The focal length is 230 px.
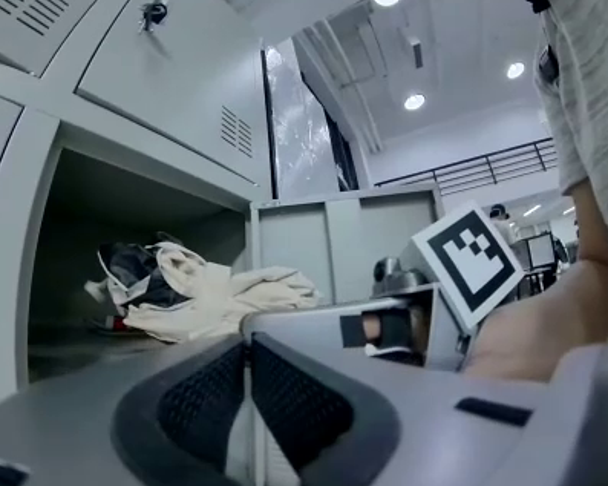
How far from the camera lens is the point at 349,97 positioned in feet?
14.352

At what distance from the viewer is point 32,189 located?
0.080 meters

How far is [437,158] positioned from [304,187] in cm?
608.9

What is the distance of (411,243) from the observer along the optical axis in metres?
0.163

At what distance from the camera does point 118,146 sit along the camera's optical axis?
0.467ft

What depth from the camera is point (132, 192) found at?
0.765 feet

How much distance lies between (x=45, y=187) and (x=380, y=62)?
17.745 ft

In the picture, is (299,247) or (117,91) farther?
(299,247)

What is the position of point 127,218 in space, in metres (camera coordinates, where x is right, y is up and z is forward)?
(-0.327, 0.042, 0.350)

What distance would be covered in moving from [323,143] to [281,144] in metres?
0.369

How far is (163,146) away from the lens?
7.15 inches

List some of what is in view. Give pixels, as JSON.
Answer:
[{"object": "cloth", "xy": [216, 292]}]

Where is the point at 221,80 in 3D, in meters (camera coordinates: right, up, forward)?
(-0.111, 0.240, 0.276)

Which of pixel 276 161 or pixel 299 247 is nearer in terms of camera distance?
pixel 299 247

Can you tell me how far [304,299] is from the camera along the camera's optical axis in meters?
0.180

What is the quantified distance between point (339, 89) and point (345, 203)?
4.919 m

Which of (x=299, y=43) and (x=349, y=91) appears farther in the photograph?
(x=349, y=91)

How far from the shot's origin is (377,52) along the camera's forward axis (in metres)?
3.642
